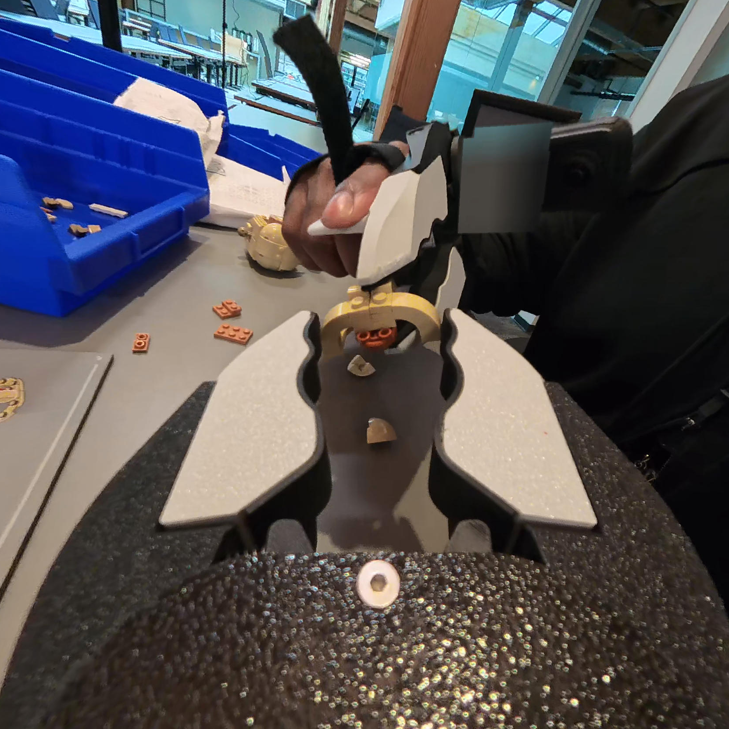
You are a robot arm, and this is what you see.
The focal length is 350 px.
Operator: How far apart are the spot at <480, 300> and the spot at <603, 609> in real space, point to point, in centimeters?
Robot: 38.4
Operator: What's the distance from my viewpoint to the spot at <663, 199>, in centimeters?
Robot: 27.8
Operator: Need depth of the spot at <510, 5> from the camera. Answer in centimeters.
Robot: 384.2
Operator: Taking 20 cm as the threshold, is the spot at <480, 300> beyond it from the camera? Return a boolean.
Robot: True
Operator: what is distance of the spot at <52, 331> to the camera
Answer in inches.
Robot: 9.4
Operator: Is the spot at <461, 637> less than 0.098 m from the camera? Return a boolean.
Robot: True
